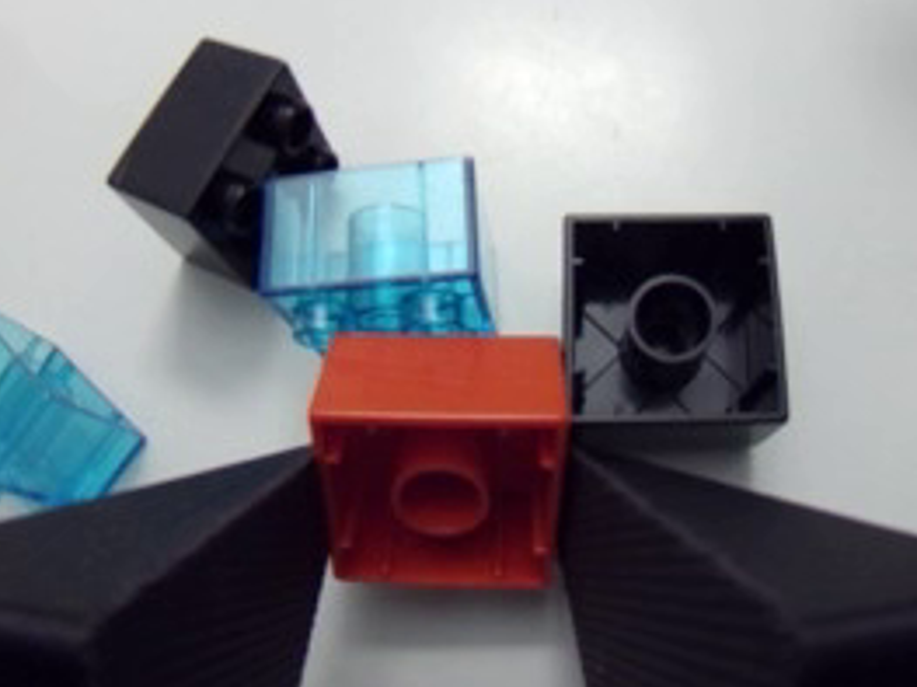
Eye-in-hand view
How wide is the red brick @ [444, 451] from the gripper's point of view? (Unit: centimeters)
~3.1 cm
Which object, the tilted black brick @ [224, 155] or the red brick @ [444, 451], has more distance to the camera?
the tilted black brick
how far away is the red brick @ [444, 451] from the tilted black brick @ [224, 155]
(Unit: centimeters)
~5.9 cm
